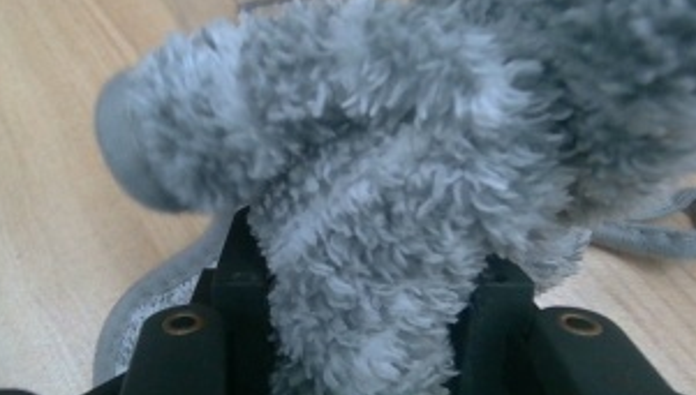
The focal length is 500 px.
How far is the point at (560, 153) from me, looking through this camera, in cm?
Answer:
It's roughly 6.7 centimeters from the lens.
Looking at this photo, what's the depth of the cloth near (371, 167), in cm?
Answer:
The depth is 7.0 centimeters.
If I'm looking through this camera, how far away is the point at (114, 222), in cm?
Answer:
The point at (114, 222) sits about 14.8 centimeters away.
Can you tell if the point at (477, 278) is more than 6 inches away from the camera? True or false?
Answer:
false
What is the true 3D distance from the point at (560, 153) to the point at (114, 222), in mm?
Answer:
Best guess: 128 millimeters.
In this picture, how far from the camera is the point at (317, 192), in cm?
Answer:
That's 7.3 centimeters.
